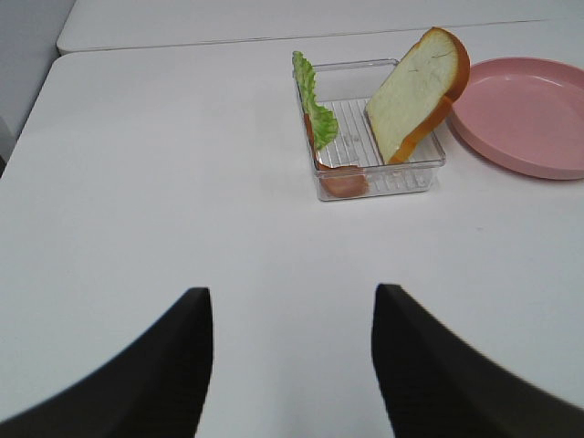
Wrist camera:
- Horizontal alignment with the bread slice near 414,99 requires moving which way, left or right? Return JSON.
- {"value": "right"}
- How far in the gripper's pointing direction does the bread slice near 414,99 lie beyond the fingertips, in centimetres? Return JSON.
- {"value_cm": 38.3}
